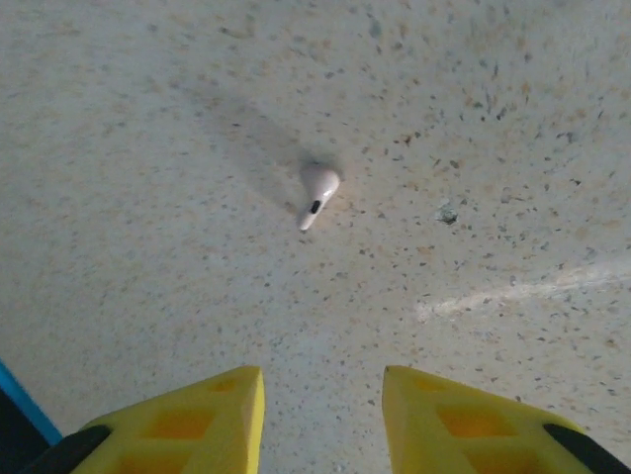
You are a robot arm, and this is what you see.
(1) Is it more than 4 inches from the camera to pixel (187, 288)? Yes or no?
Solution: yes
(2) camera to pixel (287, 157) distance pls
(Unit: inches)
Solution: 6.5 inches
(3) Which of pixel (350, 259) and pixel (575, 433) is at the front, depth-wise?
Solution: pixel (575, 433)
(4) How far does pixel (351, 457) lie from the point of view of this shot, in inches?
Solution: 9.3 inches
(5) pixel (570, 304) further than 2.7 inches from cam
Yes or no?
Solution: yes
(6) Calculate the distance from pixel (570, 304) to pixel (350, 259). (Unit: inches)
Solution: 3.5 inches
